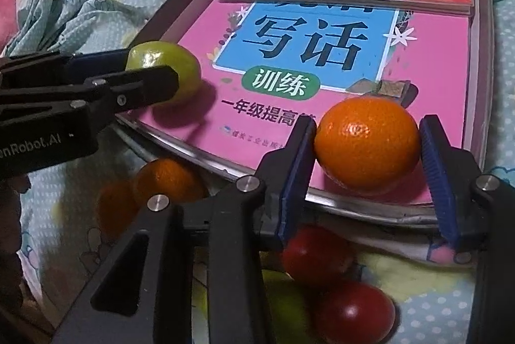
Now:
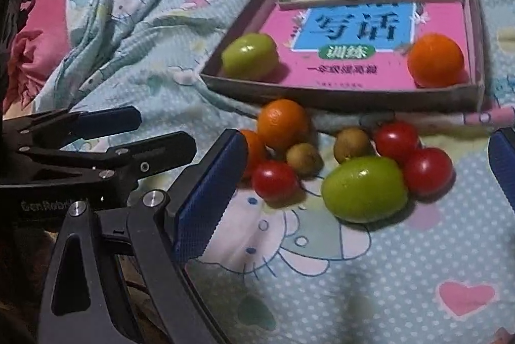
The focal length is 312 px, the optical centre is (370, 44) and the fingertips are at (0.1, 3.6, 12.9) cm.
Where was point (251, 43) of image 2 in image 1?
[156, 51]
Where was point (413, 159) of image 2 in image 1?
[335, 295]
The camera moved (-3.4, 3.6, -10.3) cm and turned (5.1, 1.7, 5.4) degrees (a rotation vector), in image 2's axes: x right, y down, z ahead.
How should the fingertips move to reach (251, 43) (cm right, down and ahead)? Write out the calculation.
Same point in image 1: (156, 51)
Lens distortion: too large to triangulate
Depth by eye ≈ 24.5 cm
Right of the camera ≈ -9.9 cm
Down from the camera ≈ 0.0 cm
Offset = (right, down, depth) - fingertips = (-9.9, 0.0, 24.5) - (0.1, 3.6, 12.9) = (-10.0, -3.6, 11.6) cm
Between the fingers? no
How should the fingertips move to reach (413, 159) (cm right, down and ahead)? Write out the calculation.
Same point in image 1: (335, 295)
Lens distortion: too large to triangulate
Depth by eye ≈ 18.0 cm
Right of the camera ≈ 2.6 cm
Down from the camera ≈ 7.1 cm
Offset = (right, down, depth) - fingertips = (2.6, 7.1, 18.0) - (0.1, 3.6, 12.9) = (2.5, 3.5, 5.1) cm
Between the fingers? no
